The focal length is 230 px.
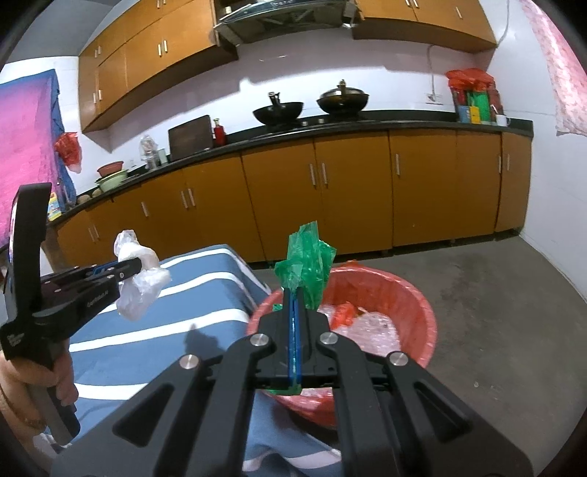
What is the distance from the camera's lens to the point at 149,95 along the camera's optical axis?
1366 millimetres

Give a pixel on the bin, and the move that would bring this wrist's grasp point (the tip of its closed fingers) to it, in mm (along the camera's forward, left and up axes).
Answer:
(414, 304), offset (181, -194, -66)

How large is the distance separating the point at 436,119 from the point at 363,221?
108.5 cm

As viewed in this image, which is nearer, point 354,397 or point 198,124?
point 354,397

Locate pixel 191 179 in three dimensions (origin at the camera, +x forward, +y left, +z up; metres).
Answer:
(1.175, 0.578, 0.349)

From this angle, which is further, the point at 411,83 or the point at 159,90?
the point at 159,90

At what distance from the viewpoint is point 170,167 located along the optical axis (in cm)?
115.0

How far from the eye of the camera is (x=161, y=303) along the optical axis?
0.409 meters

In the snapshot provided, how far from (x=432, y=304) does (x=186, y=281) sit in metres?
0.994

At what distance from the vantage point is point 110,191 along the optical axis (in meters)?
1.260

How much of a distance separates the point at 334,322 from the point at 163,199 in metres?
1.313

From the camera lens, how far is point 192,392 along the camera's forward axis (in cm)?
5.4

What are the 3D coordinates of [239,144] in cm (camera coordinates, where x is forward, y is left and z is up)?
(105.5, 26.7, 49.0)

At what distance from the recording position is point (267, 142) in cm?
104.0

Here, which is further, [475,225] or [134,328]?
[475,225]

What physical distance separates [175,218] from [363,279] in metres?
1.273

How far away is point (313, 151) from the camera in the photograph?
1.043 meters

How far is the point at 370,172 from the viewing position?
1051 millimetres
